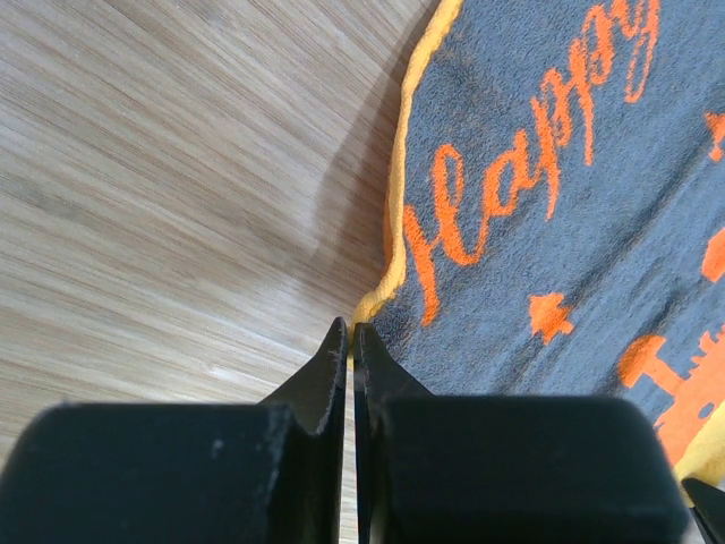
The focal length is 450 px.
### please estimate depth for the surface at (539, 303)
Report lengths in meters.
~0.216 m.

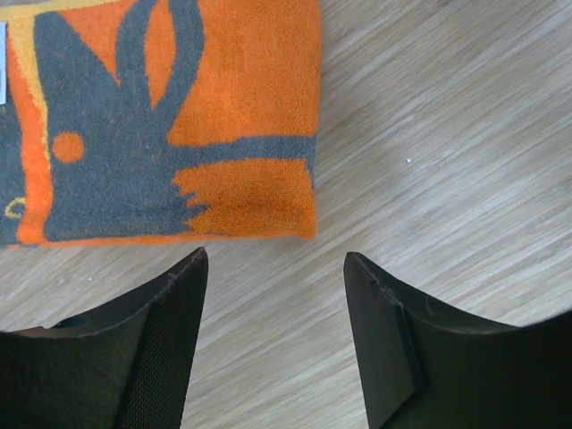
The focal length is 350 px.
### please estimate depth for the surface at (137, 29)
Report lengths in meters.
~0.180 m.

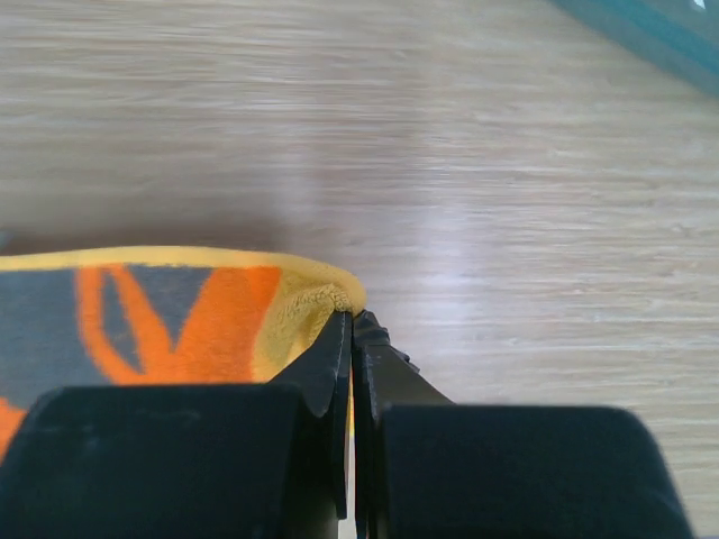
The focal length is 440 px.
### please estimate depth for the surface at (11, 298)
Report lengths in meters.
~0.259 m.

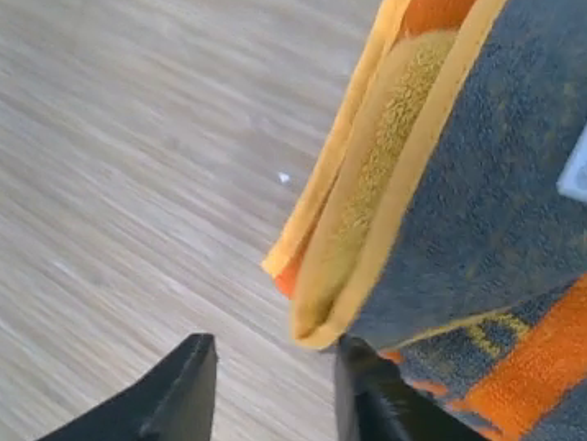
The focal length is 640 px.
### please estimate depth for the surface at (412, 61)
Report lengths in meters.
~0.159 m.

